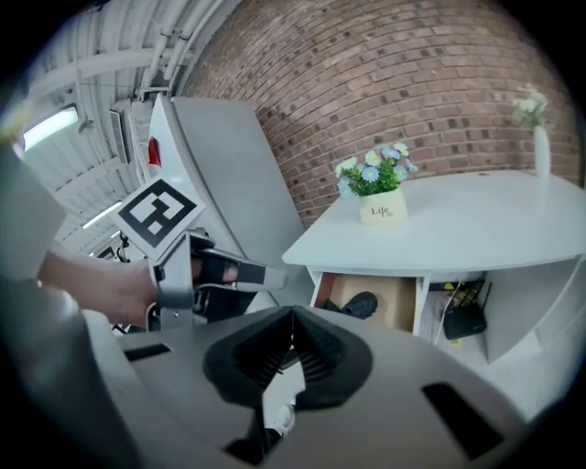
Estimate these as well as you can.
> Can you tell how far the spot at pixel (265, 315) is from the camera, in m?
0.086 meters
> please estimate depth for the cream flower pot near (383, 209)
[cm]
29.5 centimeters
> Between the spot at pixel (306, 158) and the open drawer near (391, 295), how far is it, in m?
0.806 meters
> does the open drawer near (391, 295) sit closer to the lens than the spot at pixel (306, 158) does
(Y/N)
Y
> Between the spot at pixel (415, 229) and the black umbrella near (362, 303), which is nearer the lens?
the spot at pixel (415, 229)
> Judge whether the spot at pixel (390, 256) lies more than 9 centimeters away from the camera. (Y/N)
Y
